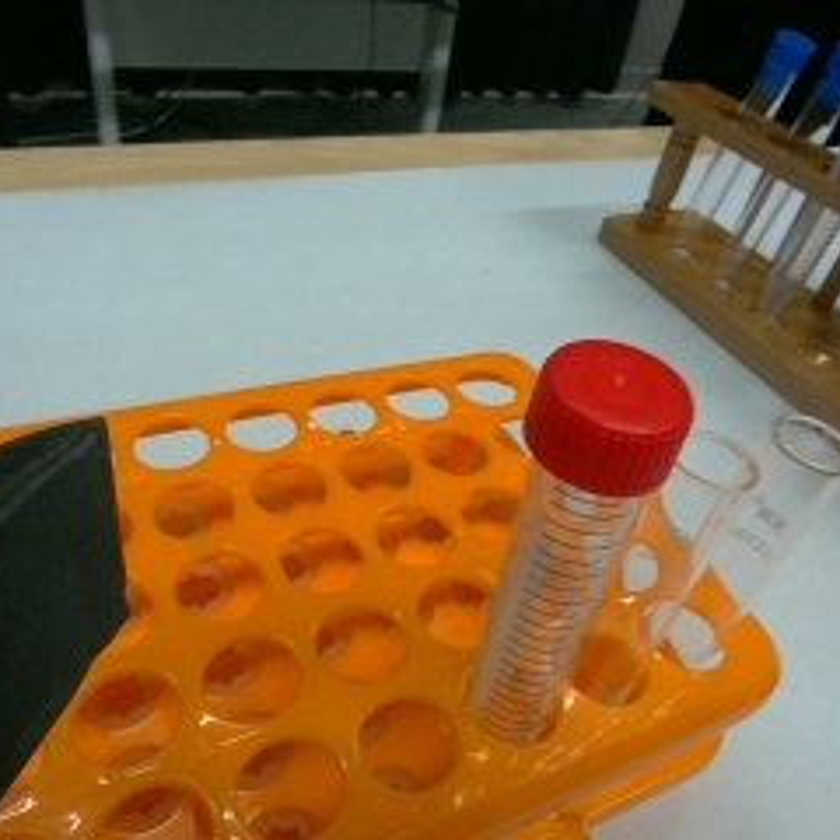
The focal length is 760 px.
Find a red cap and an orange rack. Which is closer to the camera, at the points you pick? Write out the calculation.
Red cap: at (607, 421), depth: about 9.1 cm
Orange rack: at (264, 722), depth: about 13.6 cm
Compare the depths: 9.1 < 13.6
Closer: red cap
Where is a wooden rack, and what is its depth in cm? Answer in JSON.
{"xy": [824, 358], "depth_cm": 33.4}
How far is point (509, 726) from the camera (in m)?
0.138
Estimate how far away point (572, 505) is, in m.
0.100
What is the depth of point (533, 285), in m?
0.370
